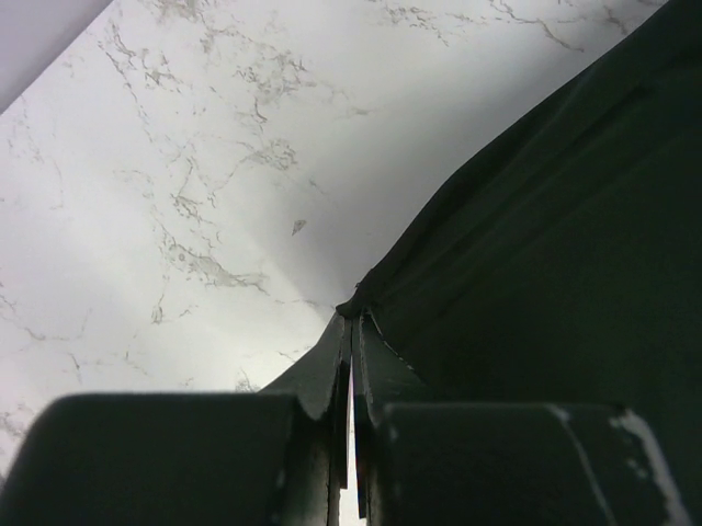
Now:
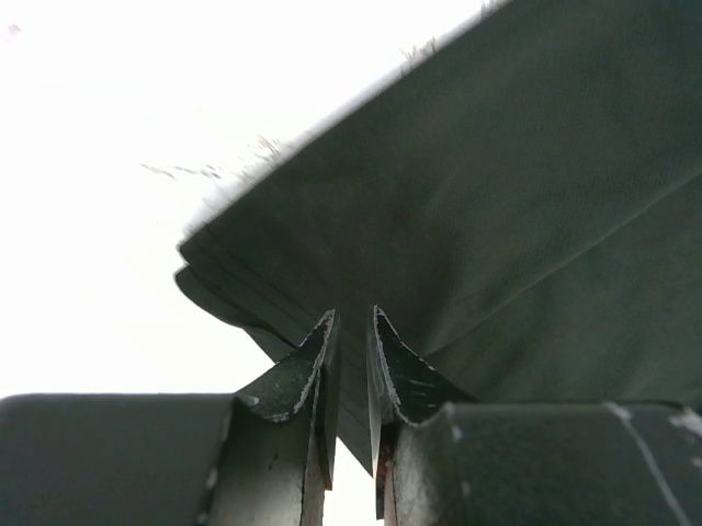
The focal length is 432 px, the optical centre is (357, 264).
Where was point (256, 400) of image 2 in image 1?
on the gripper
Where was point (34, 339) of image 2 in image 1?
hidden
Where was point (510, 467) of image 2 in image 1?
on the gripper
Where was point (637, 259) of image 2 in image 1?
out of view
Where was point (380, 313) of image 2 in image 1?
on the gripper
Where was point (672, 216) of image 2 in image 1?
out of view
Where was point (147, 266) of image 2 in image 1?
hidden
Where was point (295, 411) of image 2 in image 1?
on the gripper
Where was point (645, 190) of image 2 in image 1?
out of view
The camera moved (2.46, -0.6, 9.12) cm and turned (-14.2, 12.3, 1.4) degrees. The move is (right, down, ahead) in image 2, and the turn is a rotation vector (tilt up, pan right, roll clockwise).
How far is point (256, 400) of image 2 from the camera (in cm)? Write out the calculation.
Match in image 1: it moves with the camera, so can't triangulate
Depth ≈ 7.3 cm
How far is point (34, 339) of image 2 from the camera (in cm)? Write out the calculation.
Match in image 1: hidden, so can't triangulate
Depth ≈ 18.5 cm
